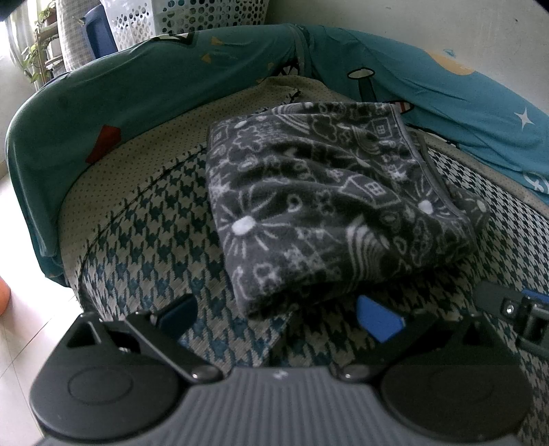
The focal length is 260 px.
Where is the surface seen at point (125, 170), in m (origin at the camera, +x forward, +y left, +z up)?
(0.277, 0.201, 0.082)

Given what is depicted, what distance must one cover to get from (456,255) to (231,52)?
0.428 meters

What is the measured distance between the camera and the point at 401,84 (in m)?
0.400

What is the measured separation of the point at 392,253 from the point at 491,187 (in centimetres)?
34.0

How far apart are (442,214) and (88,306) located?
0.401m

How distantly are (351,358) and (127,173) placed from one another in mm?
318

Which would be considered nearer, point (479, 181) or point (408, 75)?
point (479, 181)

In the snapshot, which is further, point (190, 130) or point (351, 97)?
point (351, 97)

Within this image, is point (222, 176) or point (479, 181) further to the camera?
point (479, 181)

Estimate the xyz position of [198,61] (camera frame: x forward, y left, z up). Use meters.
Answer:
(0.304, 0.124, 0.261)

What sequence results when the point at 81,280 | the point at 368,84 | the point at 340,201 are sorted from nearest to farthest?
the point at 340,201 → the point at 81,280 → the point at 368,84

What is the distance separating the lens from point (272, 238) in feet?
0.498

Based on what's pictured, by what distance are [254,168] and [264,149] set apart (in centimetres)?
2.1

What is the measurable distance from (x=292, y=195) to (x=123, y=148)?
9.98 inches

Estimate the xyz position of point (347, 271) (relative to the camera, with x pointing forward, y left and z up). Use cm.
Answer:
(15.0, -4.0, -2.2)

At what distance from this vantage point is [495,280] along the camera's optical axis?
21.4 cm

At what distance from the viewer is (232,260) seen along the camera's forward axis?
0.156m

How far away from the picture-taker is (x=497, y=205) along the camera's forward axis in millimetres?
294

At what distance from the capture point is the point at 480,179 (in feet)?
1.109

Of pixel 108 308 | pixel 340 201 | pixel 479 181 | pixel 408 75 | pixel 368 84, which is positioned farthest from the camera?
pixel 368 84

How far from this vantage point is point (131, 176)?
27.2 cm

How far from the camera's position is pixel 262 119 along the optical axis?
0.223 meters

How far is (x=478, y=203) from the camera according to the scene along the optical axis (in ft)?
0.754
